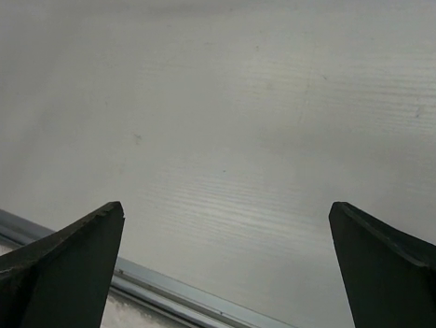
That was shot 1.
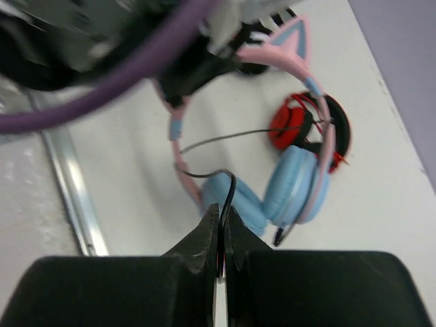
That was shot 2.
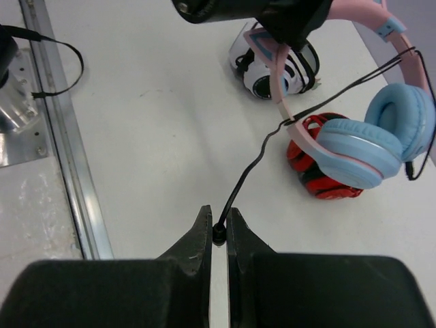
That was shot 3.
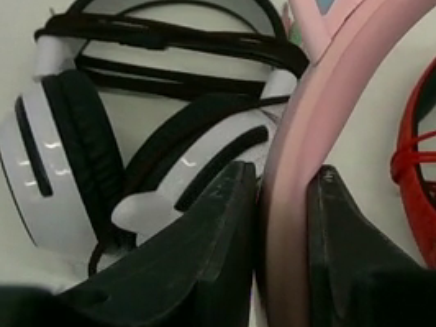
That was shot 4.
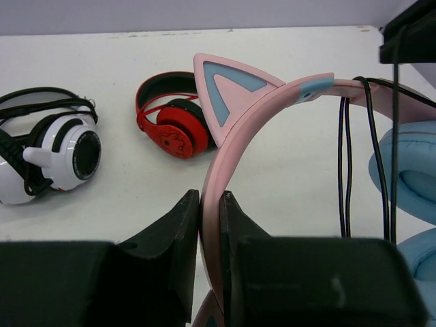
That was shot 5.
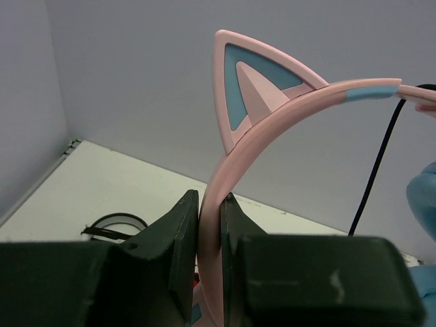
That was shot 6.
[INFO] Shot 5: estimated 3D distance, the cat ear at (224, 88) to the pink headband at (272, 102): 0.027 meters.
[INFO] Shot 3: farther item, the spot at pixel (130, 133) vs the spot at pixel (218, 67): The spot at pixel (218, 67).
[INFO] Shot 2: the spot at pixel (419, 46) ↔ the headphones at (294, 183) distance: 0.509 meters.
